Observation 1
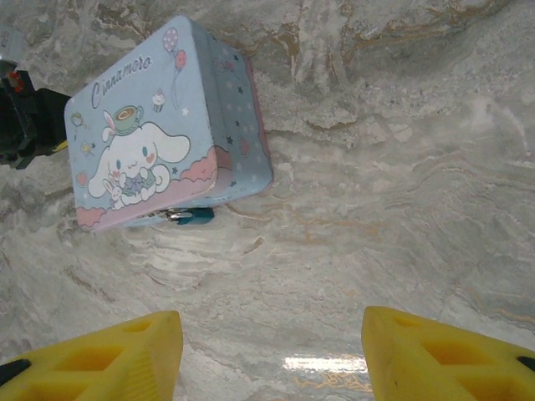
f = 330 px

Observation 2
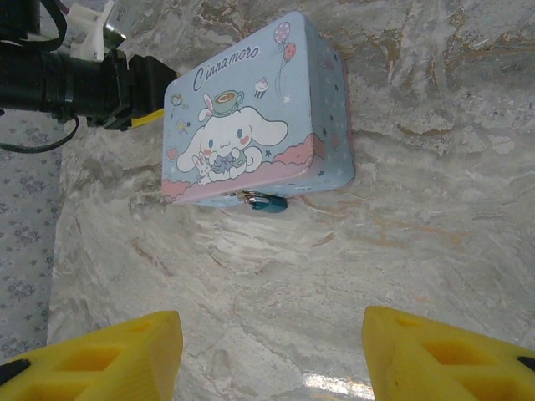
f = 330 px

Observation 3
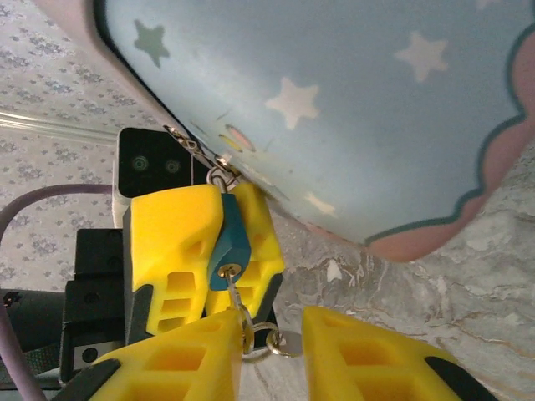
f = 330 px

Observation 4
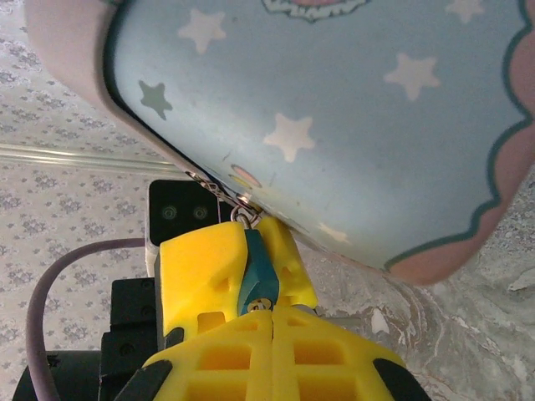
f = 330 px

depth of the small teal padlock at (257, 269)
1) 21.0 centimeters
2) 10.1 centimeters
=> 2
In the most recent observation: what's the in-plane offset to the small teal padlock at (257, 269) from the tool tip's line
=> Left: 0.4 centimeters and up: 1.0 centimeters.
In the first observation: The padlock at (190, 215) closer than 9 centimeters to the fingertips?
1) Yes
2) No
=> 2
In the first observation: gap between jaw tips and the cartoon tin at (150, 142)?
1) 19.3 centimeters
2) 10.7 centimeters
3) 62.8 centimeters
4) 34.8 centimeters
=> 1
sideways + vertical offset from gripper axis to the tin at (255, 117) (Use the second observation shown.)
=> Left: 1.2 centimeters and up: 1.9 centimeters.
